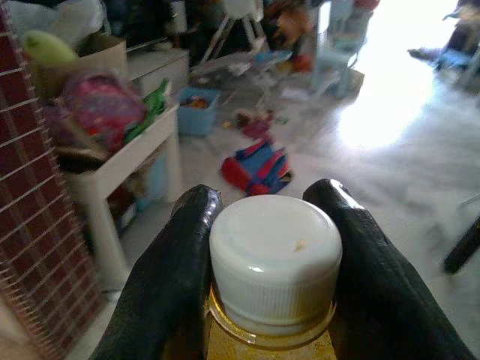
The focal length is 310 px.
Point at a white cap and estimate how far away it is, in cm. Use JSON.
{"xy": [275, 245], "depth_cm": 6.0}
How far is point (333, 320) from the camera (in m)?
0.070
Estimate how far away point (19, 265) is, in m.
0.527
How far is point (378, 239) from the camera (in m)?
0.066
